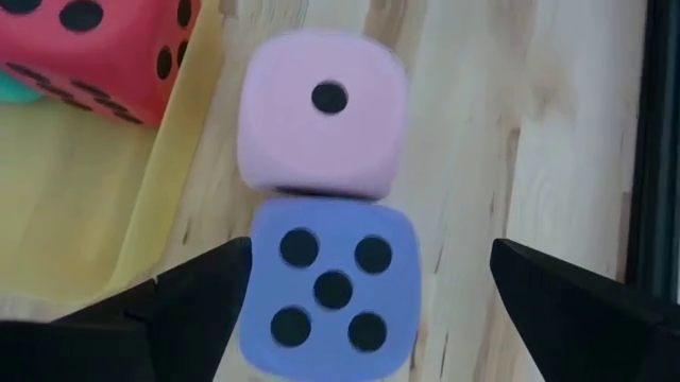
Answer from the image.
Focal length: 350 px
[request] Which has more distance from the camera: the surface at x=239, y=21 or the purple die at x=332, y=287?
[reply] surface at x=239, y=21
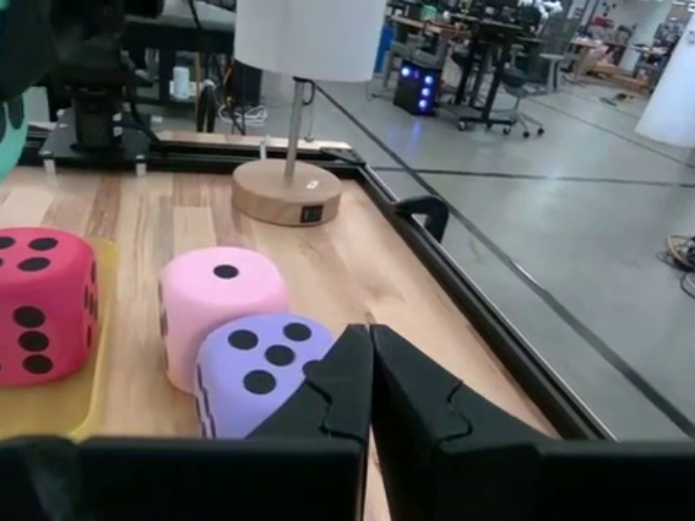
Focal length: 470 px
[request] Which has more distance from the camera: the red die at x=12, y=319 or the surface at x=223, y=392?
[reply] red die at x=12, y=319
